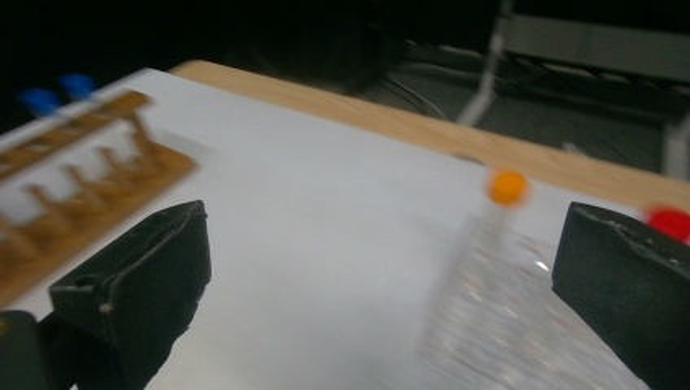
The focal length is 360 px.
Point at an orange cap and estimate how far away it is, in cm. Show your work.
Position in the image: (508, 182)
Edge pixels: (492, 180), (521, 195)
Apparent span = sqrt((521 - 492)**2 + (195 - 180)**2) = 33 px
True span ~ 1.7 cm
Distance from the camera = focal length * true span / apparent span = 360 * 1.7 / 33 = 18.5 cm
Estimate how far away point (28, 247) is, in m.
0.289
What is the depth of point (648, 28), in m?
1.264
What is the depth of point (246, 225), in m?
0.340
